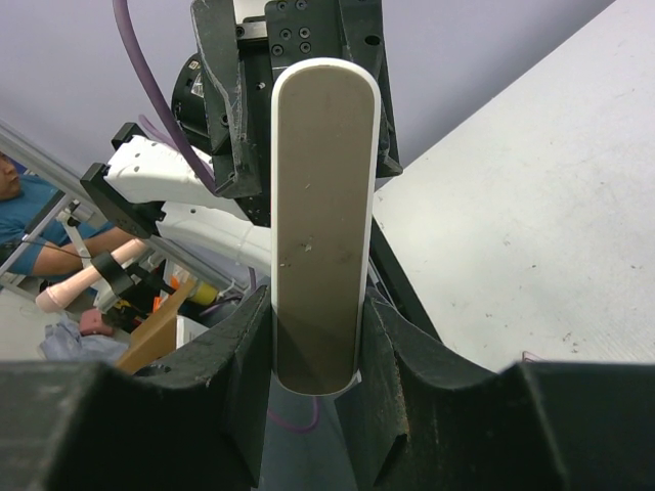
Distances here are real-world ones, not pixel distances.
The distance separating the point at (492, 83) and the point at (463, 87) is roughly 6.1 cm.
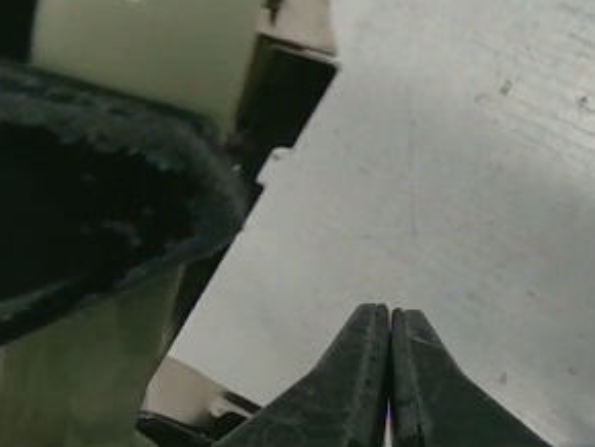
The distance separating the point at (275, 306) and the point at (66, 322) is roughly 18.8 cm.
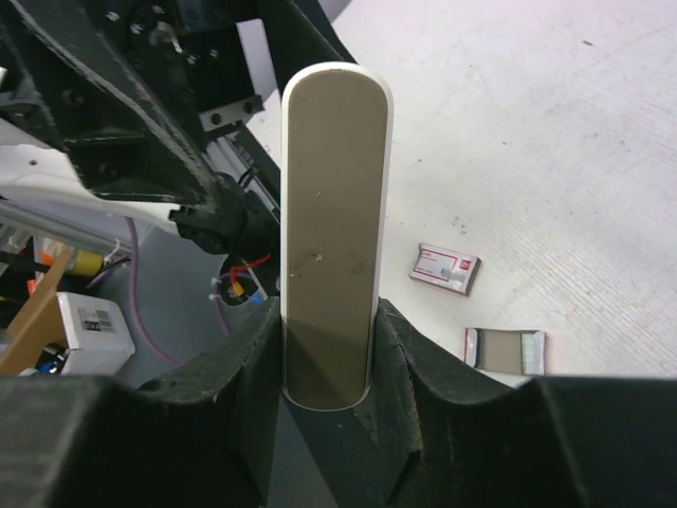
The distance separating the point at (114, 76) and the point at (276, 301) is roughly 9.2 cm.
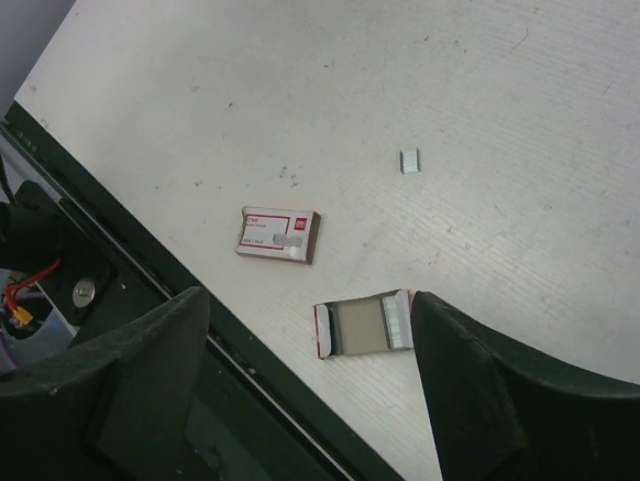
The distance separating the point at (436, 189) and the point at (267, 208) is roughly 13.1 cm.
